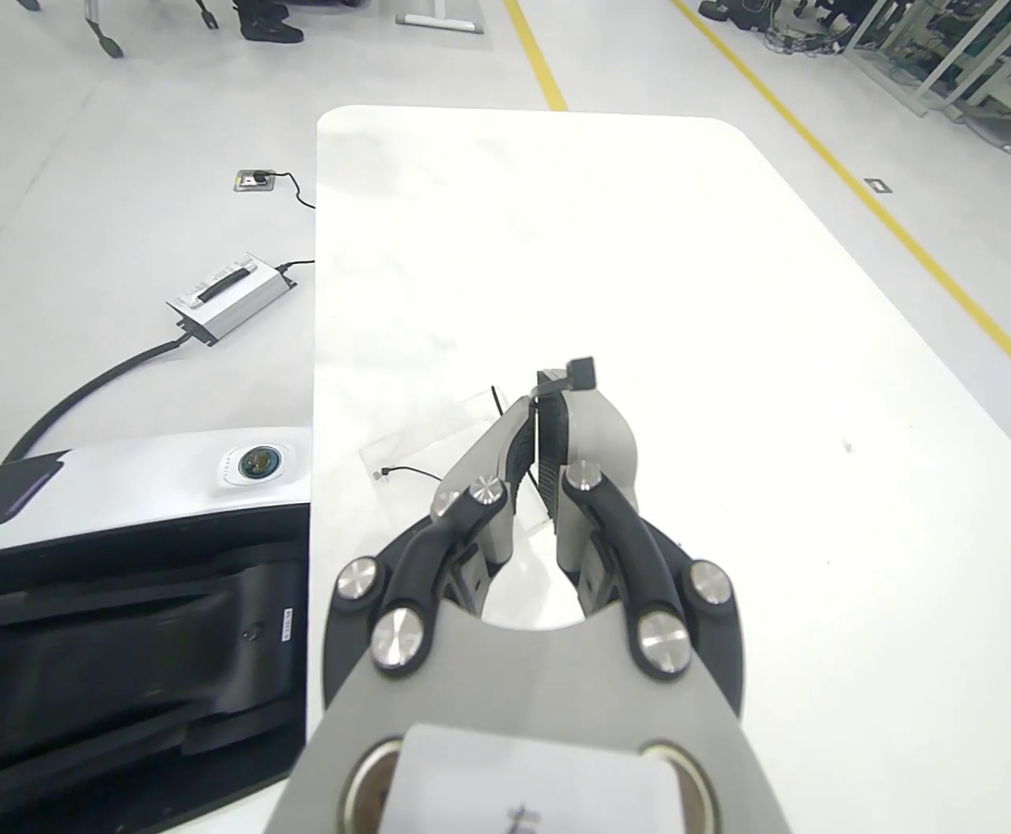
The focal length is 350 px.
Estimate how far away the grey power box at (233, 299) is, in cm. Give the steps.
Actual size ≈ 14.8 cm
Edge pixels: (217, 272), (246, 320)
Size in pixels = √((246 − 217)² + (320 − 272)²) = 56 px
Depth = focal length × actual size ÷ size in pixels = 350 × 14.8 ÷ 56 = 92.5 cm
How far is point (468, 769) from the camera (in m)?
0.044
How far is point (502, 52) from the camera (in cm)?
205.5
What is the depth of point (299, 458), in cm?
53.1
